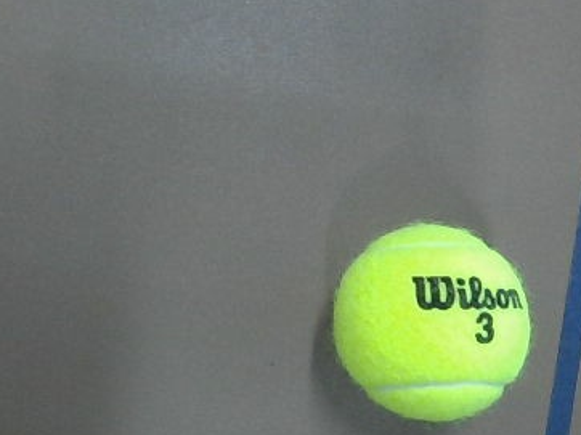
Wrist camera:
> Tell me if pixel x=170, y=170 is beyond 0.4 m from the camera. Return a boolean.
False
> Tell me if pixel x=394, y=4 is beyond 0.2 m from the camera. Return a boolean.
True
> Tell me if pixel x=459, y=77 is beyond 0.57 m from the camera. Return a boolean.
False
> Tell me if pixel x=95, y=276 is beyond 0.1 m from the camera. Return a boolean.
True
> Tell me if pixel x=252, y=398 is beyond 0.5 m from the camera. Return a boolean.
False
